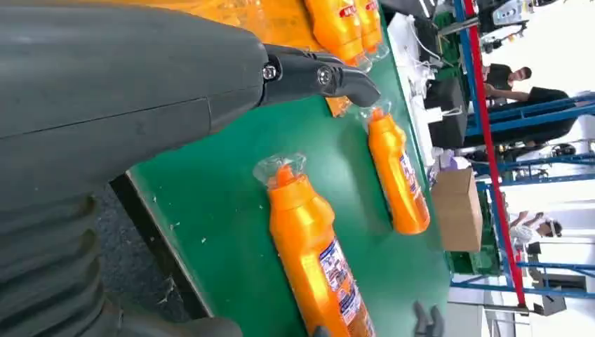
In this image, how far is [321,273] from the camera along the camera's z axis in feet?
1.103

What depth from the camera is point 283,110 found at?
0.404 m

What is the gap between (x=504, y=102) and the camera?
6.929 feet

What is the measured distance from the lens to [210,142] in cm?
30.2

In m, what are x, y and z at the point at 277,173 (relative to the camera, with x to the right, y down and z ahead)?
(-0.027, 0.003, 0.329)

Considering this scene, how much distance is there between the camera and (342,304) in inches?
13.88

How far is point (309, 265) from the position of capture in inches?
13.04

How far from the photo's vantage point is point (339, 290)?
352mm

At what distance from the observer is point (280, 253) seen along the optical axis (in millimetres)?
343

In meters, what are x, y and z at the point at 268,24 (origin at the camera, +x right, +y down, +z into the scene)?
(-0.045, -0.194, 0.399)

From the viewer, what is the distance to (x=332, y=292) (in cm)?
34.2
